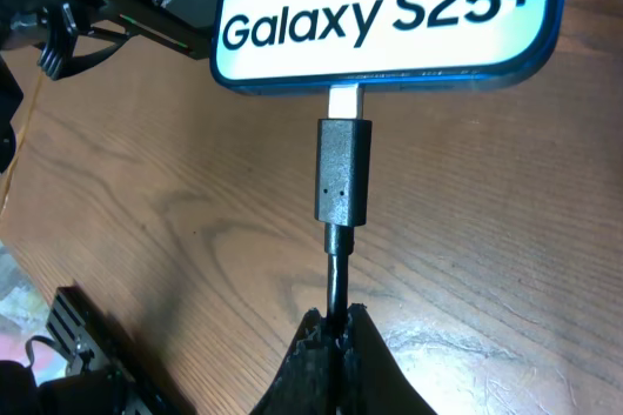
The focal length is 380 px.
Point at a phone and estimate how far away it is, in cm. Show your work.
Position in the image: (301, 40)
Edge pixels: (214, 42), (555, 42)
Apparent size = 555 - 214 = 341 px
Real size ≈ 7.2 cm
Distance = focal length × real size / apparent size = 380 × 7.2 / 341 = 8.0 cm
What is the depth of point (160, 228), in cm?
43.3
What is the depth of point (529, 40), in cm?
6.6
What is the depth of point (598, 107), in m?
0.215
